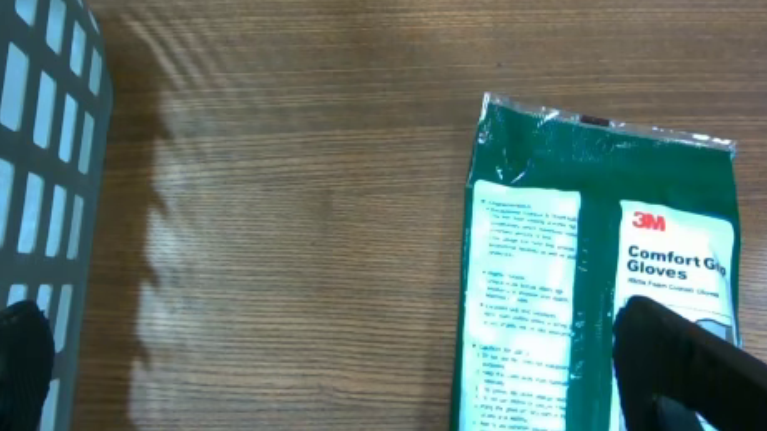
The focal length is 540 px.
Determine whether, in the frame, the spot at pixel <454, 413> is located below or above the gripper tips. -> Below
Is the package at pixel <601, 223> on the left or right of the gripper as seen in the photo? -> Right
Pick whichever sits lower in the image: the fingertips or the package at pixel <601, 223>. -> The fingertips
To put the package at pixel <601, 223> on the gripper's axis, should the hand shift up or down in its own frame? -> Down
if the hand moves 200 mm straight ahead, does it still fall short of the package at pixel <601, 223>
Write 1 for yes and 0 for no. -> 0
